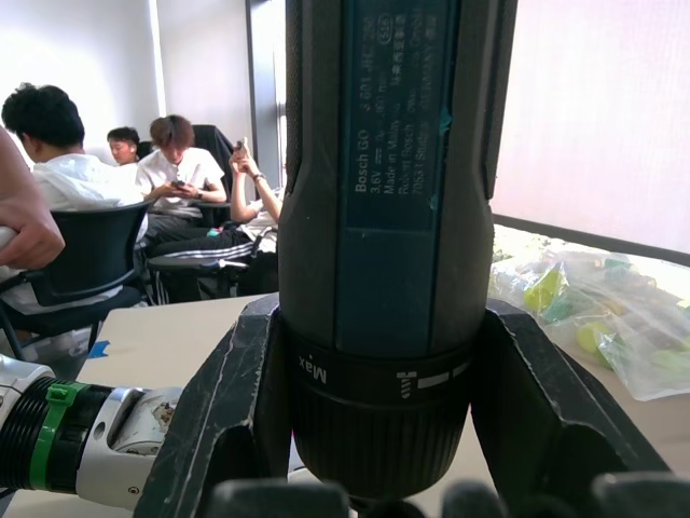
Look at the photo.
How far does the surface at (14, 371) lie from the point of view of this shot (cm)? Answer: 25.3cm
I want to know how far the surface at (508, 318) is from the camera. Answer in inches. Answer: 2.9in
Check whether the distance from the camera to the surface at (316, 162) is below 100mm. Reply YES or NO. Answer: YES
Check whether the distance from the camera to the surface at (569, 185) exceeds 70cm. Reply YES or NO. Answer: YES
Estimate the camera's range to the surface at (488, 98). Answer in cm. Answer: 6.2cm
